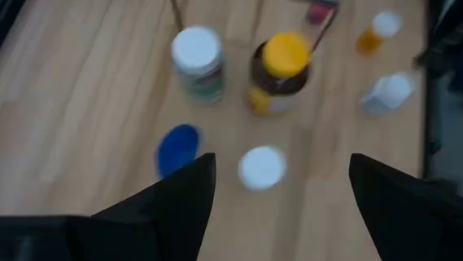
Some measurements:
> Quick one: tapping the white cap at (x=262, y=168) to move it nearer the blue cap at (x=178, y=151). right or left side, as seen in the image?
right
> A person stands across from the camera looking straight at it. To that person, is the white cap at (x=262, y=168) on the right or left side of the blue cap at (x=178, y=151)?
left
